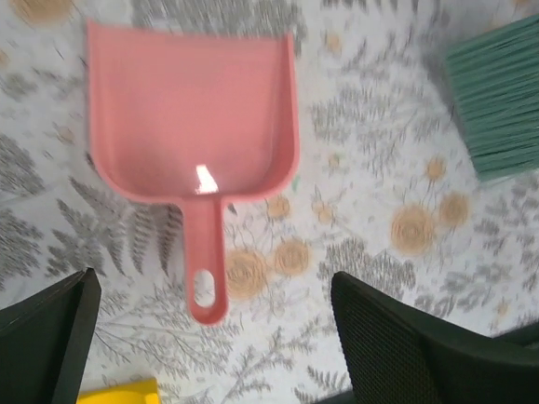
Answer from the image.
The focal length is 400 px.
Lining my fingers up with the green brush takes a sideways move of 9in to the right.
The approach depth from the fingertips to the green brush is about 7in.
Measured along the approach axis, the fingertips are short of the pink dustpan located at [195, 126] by 6in.
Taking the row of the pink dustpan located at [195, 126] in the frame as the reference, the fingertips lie below it.
